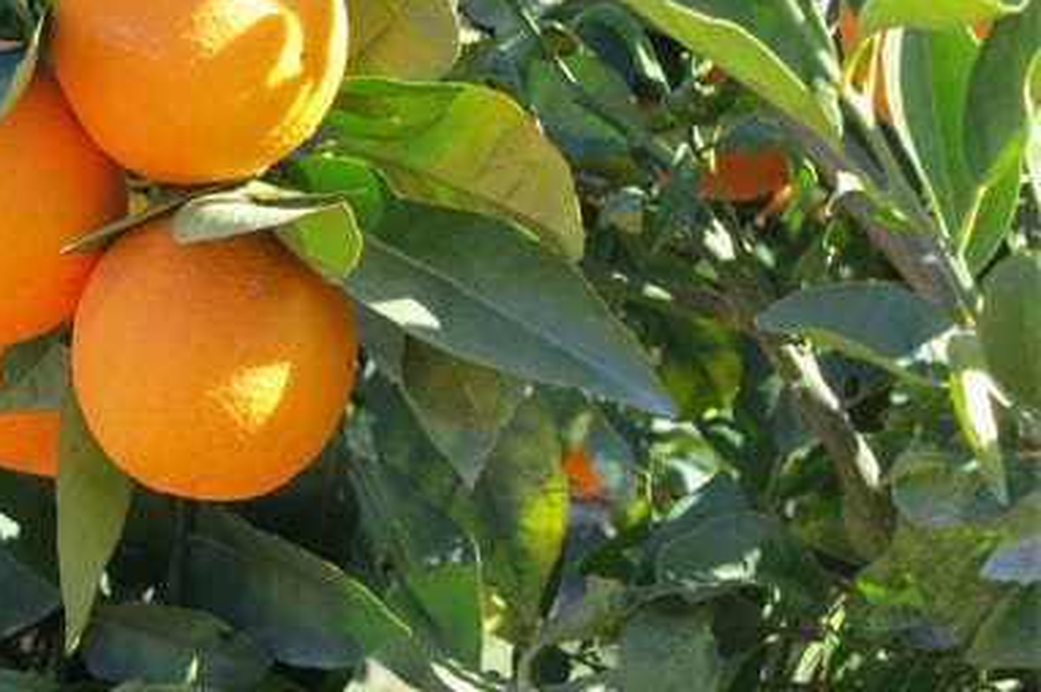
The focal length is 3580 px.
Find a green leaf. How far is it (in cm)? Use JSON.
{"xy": [500, 303], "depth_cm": 98.7}
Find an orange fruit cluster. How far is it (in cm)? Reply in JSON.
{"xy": [55, 173], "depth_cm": 98.2}
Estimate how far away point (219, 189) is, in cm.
99.0
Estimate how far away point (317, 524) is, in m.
1.25
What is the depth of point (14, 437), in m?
1.07
